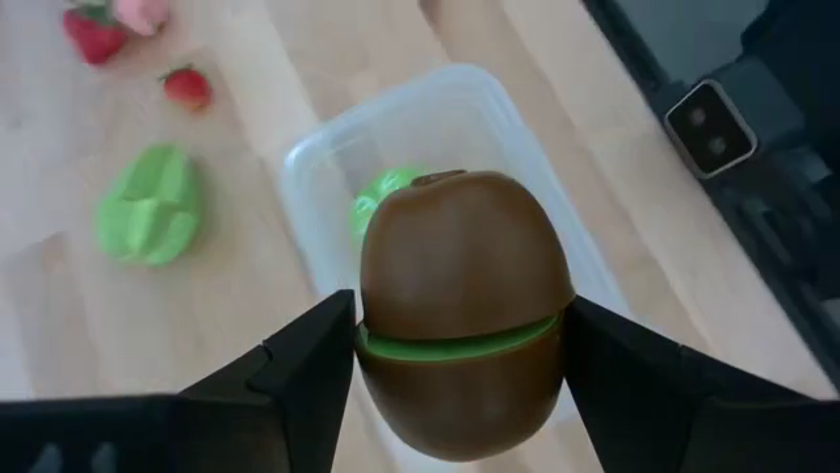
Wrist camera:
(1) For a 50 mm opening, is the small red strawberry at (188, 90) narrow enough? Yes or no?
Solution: Yes.
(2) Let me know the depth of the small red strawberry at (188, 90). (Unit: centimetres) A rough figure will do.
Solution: 28
